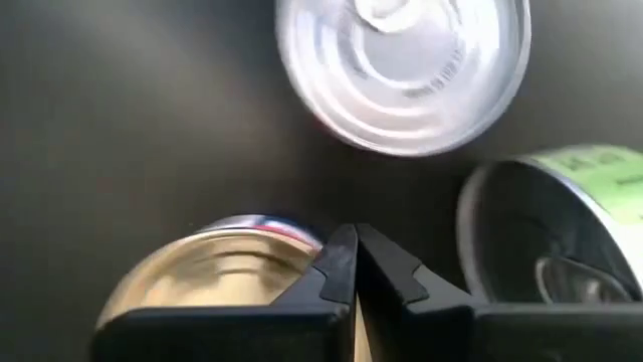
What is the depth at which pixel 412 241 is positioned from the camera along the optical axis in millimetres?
153

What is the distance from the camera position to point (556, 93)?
15.2 centimetres

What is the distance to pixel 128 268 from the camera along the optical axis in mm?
144

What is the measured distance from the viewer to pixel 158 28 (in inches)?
5.35

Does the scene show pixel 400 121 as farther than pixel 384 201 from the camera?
No

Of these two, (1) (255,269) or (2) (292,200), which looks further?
(2) (292,200)

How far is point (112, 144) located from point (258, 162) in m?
0.063

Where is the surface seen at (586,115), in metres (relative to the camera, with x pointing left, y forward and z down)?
(-0.122, 0.154, -0.032)

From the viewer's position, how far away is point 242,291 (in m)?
0.102

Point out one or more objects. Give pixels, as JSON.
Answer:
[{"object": "gold-lidded tin", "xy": [292, 240]}]

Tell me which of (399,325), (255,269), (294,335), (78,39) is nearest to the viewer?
(294,335)

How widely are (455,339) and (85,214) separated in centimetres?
15.7

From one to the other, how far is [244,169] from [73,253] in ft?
0.273

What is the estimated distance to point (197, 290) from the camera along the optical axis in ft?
0.327

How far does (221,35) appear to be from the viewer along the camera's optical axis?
0.454 ft

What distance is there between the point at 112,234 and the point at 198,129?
0.060m

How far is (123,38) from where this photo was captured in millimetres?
135

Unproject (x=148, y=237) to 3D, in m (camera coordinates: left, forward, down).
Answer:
(0.080, 0.143, 0.025)
